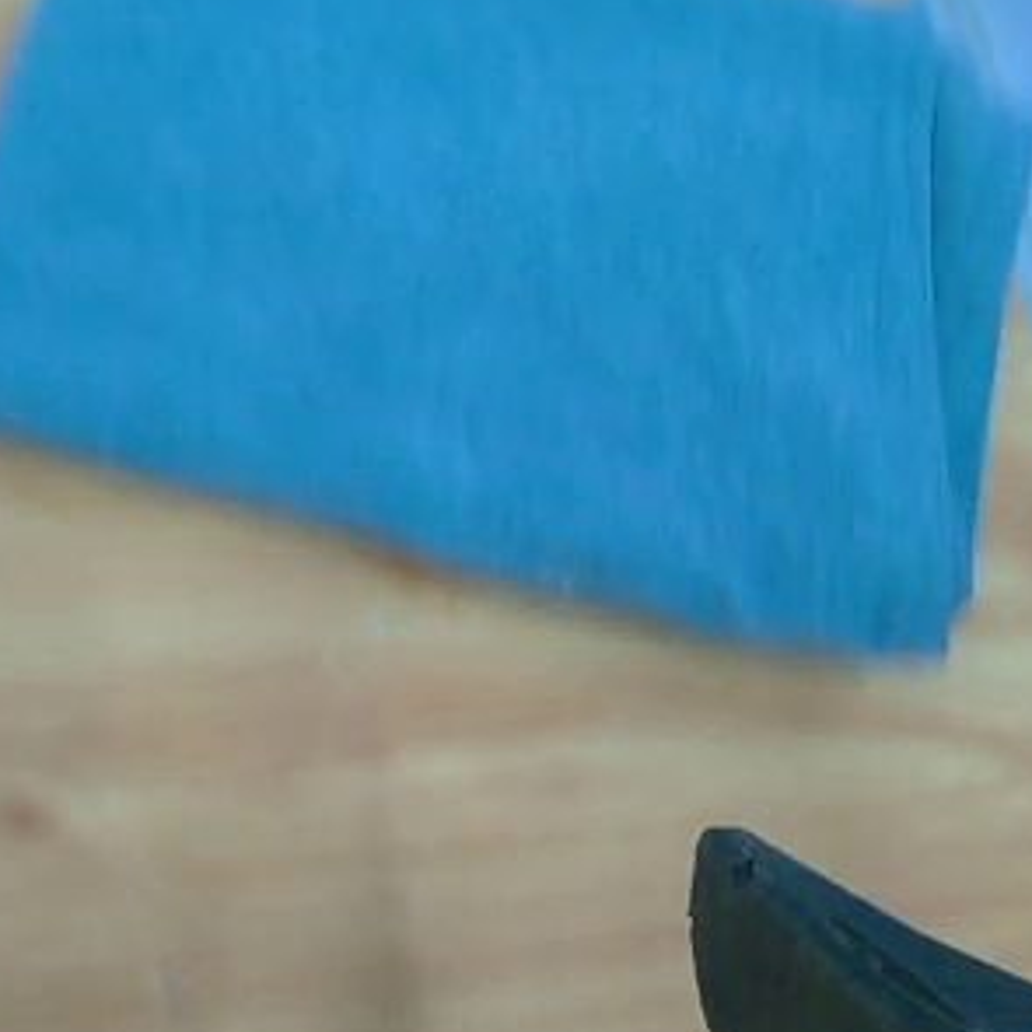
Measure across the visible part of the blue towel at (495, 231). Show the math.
Physical size ≈ 23.6 cm
Edge pixels: (0, 92), (990, 371)
Apparent size = √((990 - 0)² + (371 - 92)²) = 1029 px
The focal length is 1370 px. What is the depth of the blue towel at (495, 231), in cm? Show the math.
Distance from the camera = focal length × physical size / apparent size = 1370 × 23.6 / 1029 = 31.4 cm
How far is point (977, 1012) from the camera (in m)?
0.092
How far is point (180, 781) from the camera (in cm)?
27.3
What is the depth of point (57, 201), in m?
0.302
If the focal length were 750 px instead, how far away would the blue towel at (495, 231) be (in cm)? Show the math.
Distance from the camera = focal length × physical size / apparent size = 750 × 23.6 / 1029 = 17.2 cm
